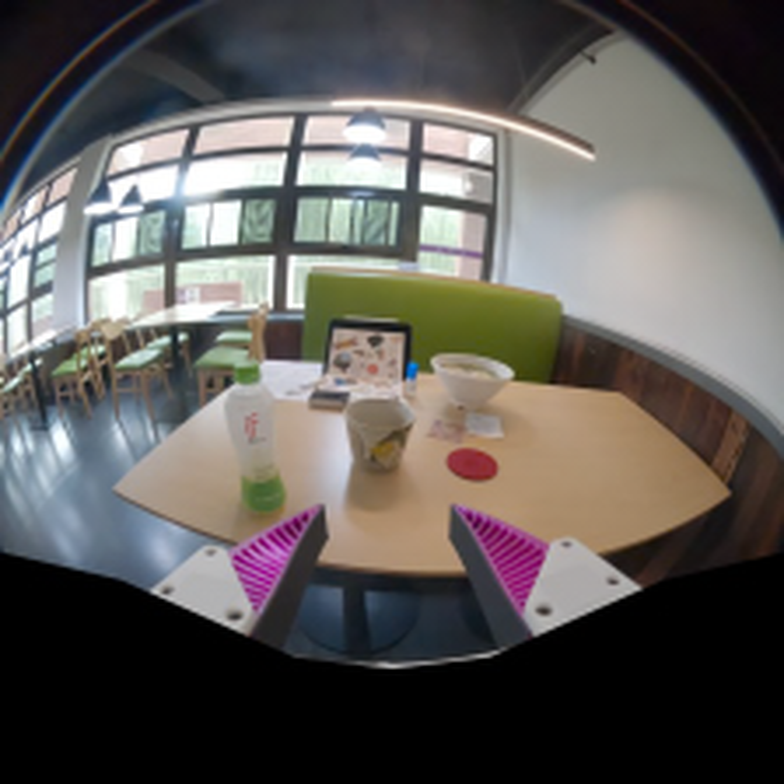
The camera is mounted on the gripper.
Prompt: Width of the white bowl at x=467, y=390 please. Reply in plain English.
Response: Roughly 6.0 inches.

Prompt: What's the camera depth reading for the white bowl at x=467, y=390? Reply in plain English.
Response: 26.2 inches.

